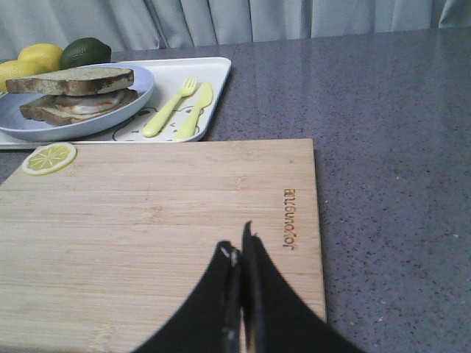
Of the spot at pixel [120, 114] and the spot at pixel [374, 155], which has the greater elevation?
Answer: spot at pixel [120, 114]
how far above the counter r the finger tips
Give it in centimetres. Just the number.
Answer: 14.1
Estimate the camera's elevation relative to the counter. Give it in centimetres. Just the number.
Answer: 23.7
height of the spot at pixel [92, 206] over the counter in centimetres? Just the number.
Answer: 1.5
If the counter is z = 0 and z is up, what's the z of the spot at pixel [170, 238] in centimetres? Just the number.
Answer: 1.6
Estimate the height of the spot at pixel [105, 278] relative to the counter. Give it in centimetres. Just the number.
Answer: 1.5
